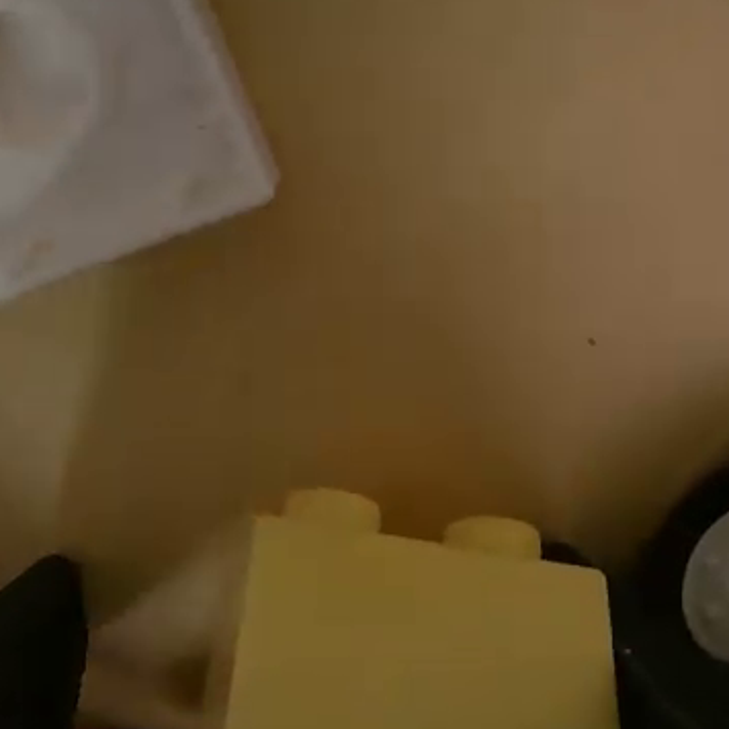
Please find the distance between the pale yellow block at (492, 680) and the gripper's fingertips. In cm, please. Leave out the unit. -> 3.5
